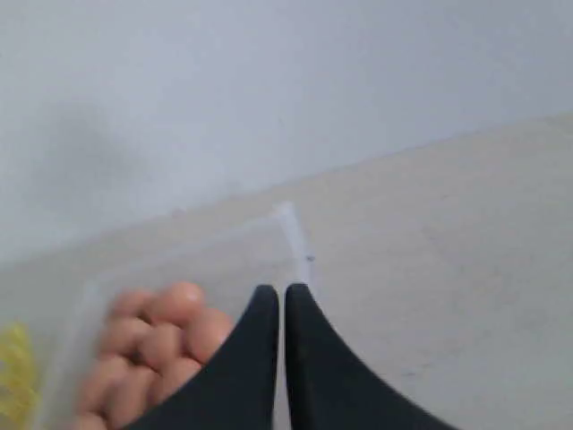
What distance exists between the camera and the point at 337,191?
632 millimetres

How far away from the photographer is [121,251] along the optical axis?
672 millimetres

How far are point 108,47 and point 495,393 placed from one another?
60.2 centimetres

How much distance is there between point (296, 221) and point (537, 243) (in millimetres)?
280

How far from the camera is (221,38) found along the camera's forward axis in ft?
2.018

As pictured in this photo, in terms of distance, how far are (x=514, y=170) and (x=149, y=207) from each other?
0.533m

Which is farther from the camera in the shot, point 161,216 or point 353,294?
point 161,216

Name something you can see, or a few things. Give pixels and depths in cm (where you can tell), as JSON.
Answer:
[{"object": "box", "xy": [288, 224]}, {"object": "eggs", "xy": [151, 344], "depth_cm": 39.0}]

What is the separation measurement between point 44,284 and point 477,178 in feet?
2.026

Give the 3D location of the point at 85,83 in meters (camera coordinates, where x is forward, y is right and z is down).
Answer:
(0.634, -0.285, -0.160)

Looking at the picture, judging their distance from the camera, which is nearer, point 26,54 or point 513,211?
point 513,211

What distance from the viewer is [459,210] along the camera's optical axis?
1.654 feet

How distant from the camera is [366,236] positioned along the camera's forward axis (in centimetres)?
51.1

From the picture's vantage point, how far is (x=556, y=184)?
49.3 centimetres

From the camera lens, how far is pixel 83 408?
14.29 inches

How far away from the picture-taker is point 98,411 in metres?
0.366

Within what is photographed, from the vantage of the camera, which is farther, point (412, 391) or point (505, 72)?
point (505, 72)

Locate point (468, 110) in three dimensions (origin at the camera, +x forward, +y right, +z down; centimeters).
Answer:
(65.3, 27.0, -12.6)
